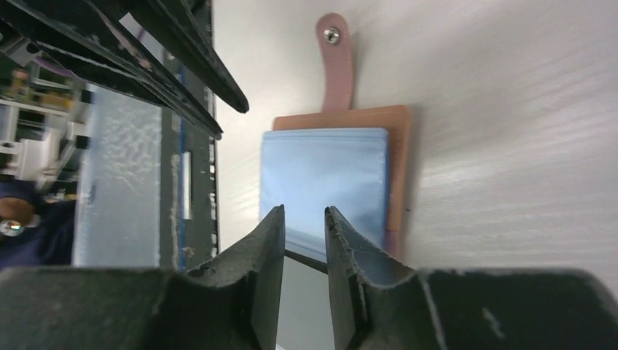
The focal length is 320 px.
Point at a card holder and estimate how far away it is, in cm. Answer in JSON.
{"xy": [325, 164], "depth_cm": 17.4}
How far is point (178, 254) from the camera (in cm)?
30.6
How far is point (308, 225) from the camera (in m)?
0.18
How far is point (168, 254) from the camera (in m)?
0.32
